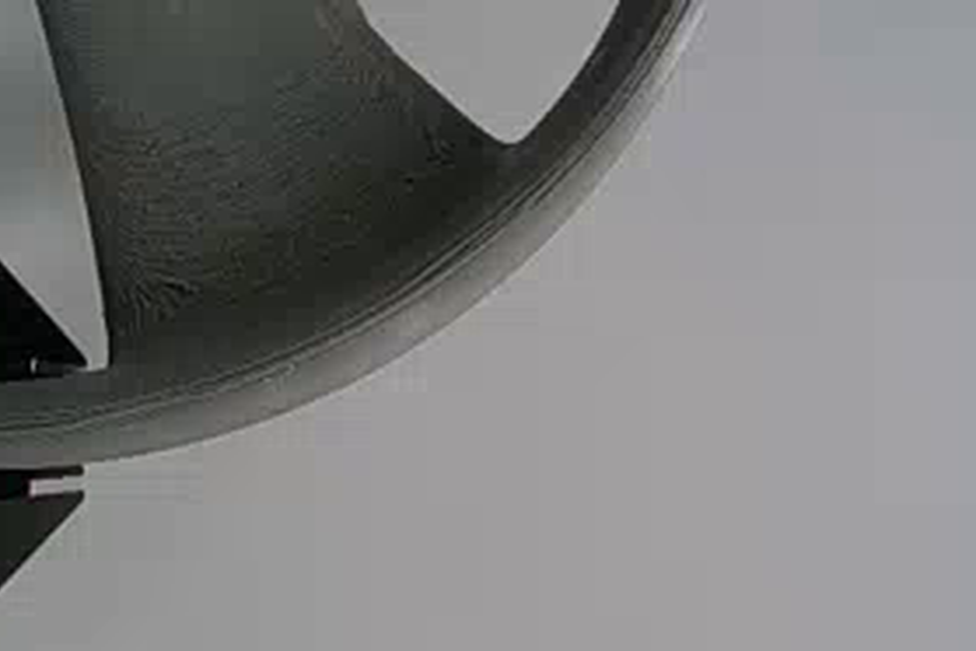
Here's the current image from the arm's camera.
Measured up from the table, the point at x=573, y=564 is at 0 cm.
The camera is 35 cm above the table.
